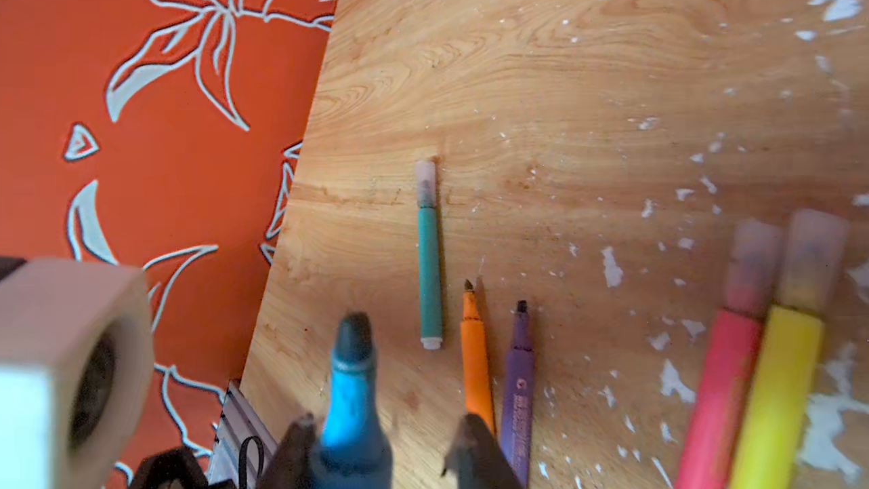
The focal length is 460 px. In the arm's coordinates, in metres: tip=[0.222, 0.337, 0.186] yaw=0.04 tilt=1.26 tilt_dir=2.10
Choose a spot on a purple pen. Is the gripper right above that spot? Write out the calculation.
Purple pen: at (519, 383)
Where the gripper would land: (383, 438)
Error right in the image ≈ -0.092 m (measured in the arm's xy plane; from this camera angle, the point appears right of the landing spot)
Error up in the image ≈ 0.031 m
Image right, in the arm's axes = (cos(yaw), sin(yaw)) = (cos(0.04), sin(0.04)) = (0.999, 0.040)
Image up, in the arm's axes = (-sin(yaw), cos(yaw)) = (-0.040, 0.999)
Move = error right × image right + error up × image up = -0.092 × (0.999, 0.040) + 0.031 × (-0.040, 0.999) = (-0.093, 0.027) m
Goal = tip + move = (0.222, 0.337) + (-0.093, 0.027) = (0.129, 0.364) m
Length of the move = √((-0.093)² + 0.027²) = 0.097 m
Lined up (within 0.02 m)? 0.097 ≥ 0.02, so no
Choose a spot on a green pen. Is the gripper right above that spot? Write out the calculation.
Green pen: at (431, 278)
Where the gripper would land: (383, 438)
Error right in the image ≈ -0.160 m (measured in the arm's xy plane; from this camera angle, the point appears right of the landing spot)
Error up in the image ≈ 0.105 m
Image right, in the arm's axes = (cos(yaw), sin(yaw)) = (cos(0.04), sin(0.04)) = (0.999, 0.040)
Image up, in the arm's axes = (-sin(yaw), cos(yaw)) = (-0.040, 0.999)
Move = error right × image right + error up × image up = -0.160 × (0.999, 0.040) + 0.105 × (-0.040, 0.999) = (-0.164, 0.098) m
Goal = tip + move = (0.222, 0.337) + (-0.164, 0.098) = (0.058, 0.435) m
Length of the move = √((-0.164)² + 0.098²) = 0.191 m
Lined up (within 0.02 m)? 0.191 ≥ 0.02, so no
